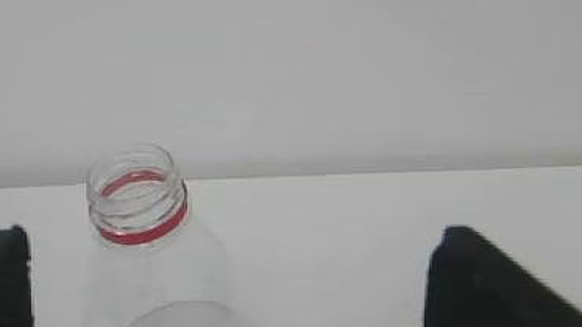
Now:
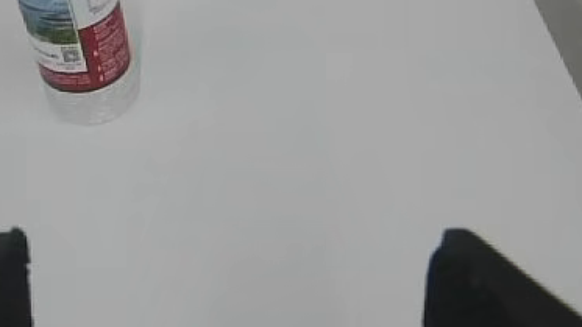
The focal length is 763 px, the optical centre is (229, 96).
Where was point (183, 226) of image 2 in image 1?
out of view
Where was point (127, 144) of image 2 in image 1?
out of view
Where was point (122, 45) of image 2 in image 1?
out of view
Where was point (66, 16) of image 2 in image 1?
out of view
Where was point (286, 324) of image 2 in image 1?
out of view
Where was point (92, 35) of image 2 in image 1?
out of view
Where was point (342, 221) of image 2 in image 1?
out of view
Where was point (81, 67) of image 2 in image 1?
out of view
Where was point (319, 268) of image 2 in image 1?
out of view
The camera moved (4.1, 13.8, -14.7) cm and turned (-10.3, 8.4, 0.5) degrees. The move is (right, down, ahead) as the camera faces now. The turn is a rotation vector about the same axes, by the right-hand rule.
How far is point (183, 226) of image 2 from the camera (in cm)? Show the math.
Match in image 1: out of view, so can't triangulate
Depth ≈ 45.0 cm
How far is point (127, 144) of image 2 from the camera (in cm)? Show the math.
Match in image 1: out of view, so can't triangulate
Depth ≈ 49.5 cm
